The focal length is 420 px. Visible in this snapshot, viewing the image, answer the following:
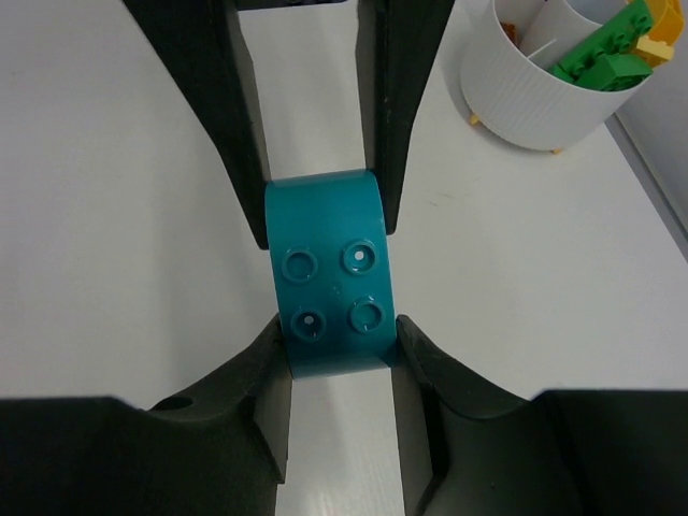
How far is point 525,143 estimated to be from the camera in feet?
1.28

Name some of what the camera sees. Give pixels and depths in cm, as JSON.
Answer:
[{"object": "white divided bowl", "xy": [548, 102], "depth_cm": 34.2}]

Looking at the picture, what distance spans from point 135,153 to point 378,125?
29.1 cm

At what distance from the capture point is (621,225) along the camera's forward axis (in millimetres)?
399

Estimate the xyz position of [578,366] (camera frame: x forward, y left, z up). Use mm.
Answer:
(332, -182, -83)

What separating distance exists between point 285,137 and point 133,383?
22.7 centimetres

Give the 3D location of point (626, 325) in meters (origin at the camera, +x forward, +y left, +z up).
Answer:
(0.355, -0.235, -0.055)

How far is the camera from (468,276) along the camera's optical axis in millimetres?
346

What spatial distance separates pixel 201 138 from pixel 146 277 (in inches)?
5.06

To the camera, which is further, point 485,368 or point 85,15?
point 85,15

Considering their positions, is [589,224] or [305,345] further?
[589,224]

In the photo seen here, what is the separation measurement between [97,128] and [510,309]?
36.5cm

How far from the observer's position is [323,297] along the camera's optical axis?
0.371ft

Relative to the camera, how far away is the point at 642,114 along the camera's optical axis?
484mm

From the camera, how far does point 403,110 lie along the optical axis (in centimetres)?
10.7

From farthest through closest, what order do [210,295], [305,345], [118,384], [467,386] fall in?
[210,295]
[118,384]
[305,345]
[467,386]

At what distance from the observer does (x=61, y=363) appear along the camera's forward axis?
0.27 meters

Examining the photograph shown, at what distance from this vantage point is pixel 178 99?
1.195ft
